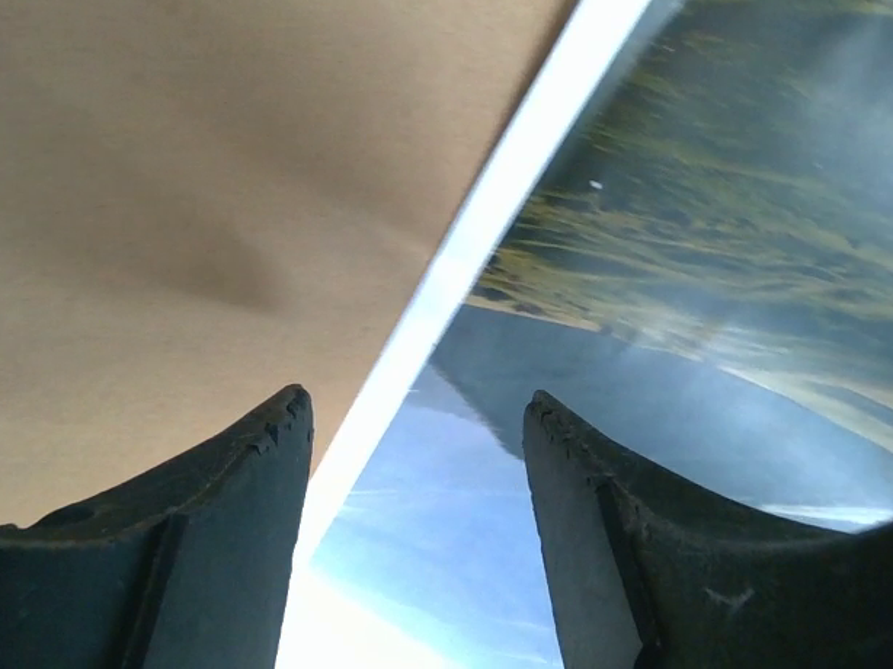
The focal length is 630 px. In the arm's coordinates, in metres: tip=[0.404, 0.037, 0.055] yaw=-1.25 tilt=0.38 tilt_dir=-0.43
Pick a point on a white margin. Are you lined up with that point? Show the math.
White margin: at (533, 149)
Spot straight below the gripper: (384, 322)
Gap right in the image ≈ 0.039 m
Gap up in the image ≈ 0.047 m
Image right, in the arm's axes = (cos(yaw), sin(yaw)) = (cos(-1.25), sin(-1.25)) = (0.315, -0.949)
Image up, in the arm's axes = (-sin(yaw), cos(yaw)) = (0.949, 0.315)
Move = gap right × image right + gap up × image up = 0.039 × (0.315, -0.949) + 0.047 × (0.949, 0.315) = (0.057, -0.022) m
Goal = tip + move = (0.404, 0.037) + (0.057, -0.022) = (0.461, 0.015) m
Length of the move = √(0.057² + (-0.022)²) = 0.061 m
Lined up (within 0.02 m)? 0.061 ≥ 0.02, so no
